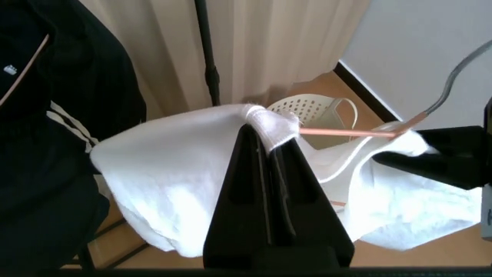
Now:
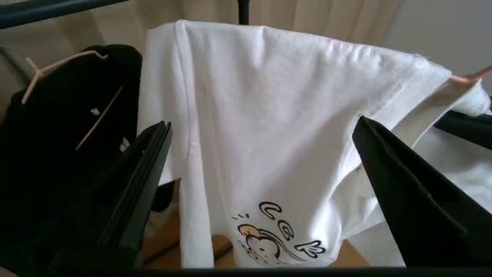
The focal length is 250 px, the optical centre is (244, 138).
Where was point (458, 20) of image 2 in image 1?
out of view
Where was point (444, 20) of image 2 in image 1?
out of view
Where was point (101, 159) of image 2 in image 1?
[19, 131]
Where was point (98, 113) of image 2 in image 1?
[13, 72]
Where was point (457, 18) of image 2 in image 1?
out of view
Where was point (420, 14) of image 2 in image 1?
out of view
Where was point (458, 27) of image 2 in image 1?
out of view
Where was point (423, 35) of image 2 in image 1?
out of view
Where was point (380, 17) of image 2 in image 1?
out of view
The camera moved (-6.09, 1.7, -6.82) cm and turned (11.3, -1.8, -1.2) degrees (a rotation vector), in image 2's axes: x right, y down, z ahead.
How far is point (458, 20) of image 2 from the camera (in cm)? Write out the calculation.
In image 1: out of view, so can't triangulate
Estimated depth ≈ 85.7 cm
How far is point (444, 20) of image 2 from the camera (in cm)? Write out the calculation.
In image 1: out of view, so can't triangulate
Estimated depth ≈ 88.9 cm
